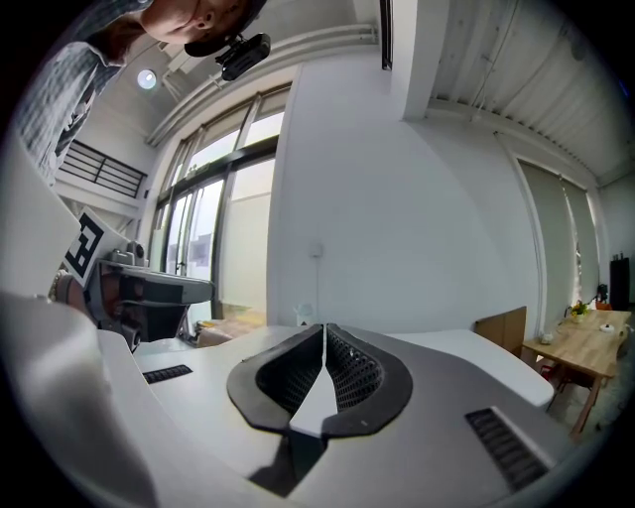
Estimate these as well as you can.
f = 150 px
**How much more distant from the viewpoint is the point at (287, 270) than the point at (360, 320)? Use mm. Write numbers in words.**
one hundred fifty-nine millimetres

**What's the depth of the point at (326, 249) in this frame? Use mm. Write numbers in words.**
nine hundred seventy-six millimetres

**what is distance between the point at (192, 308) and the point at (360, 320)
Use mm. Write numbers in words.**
two thousand one hundred eighty-two millimetres

